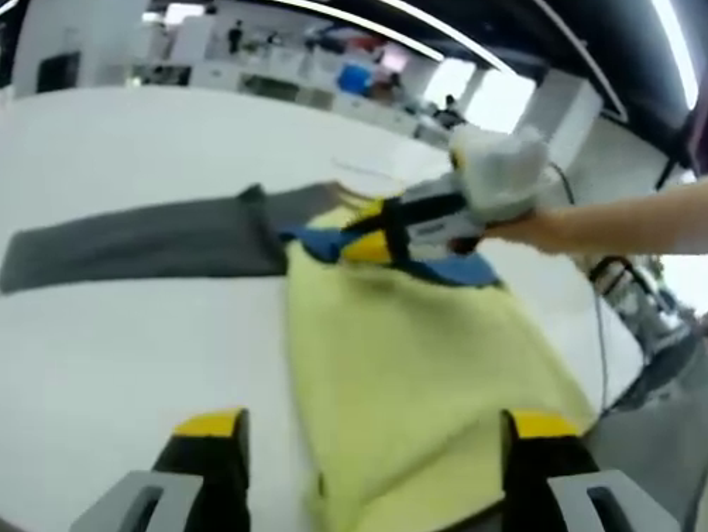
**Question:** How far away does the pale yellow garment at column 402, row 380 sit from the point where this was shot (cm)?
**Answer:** 21.2

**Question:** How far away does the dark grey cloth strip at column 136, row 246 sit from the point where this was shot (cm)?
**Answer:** 22.2

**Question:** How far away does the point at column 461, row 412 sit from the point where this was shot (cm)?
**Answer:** 20.4

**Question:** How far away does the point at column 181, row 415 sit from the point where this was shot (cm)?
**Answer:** 14.0

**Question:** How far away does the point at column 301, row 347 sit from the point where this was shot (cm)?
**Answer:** 20.2

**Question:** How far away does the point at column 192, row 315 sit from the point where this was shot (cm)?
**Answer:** 19.9

